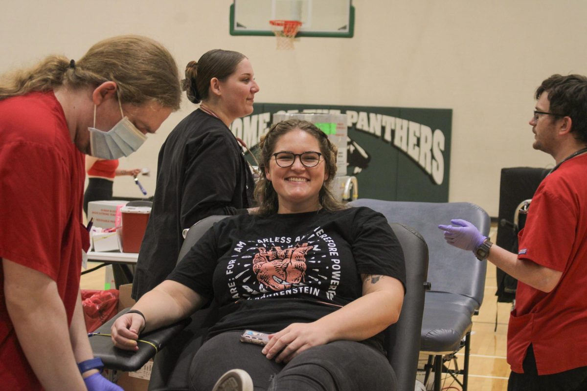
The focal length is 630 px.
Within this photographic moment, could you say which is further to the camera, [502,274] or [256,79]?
[256,79]

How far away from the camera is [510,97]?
7699 mm

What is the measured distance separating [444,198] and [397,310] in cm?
646

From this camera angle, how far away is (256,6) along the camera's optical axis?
26.1ft

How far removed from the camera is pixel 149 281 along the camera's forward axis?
2.14 m

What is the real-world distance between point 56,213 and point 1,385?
1.03 feet

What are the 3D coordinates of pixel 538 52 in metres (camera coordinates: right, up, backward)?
(2.97, 1.73, -7.58)

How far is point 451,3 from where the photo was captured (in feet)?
25.6

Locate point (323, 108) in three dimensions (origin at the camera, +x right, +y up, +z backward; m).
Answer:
(0.40, 1.15, -8.24)

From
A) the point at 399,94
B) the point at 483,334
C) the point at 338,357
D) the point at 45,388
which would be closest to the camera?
the point at 45,388

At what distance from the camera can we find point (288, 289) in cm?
174

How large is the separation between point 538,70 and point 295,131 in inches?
256

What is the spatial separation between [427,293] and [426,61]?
18.9 ft

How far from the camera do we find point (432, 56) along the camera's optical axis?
25.9 ft

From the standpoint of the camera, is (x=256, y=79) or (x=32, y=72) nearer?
(x=32, y=72)

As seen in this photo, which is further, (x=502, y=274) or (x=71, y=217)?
(x=502, y=274)

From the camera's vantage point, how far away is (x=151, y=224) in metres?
2.21

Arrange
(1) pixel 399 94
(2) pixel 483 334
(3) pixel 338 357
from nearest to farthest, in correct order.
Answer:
(3) pixel 338 357 → (2) pixel 483 334 → (1) pixel 399 94

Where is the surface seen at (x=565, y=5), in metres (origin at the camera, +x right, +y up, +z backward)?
(3.26, 2.28, -7.49)

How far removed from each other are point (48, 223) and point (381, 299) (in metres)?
0.89

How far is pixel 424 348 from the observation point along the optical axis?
211 cm

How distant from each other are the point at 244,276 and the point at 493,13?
6918mm

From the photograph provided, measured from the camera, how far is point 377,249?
5.71 feet
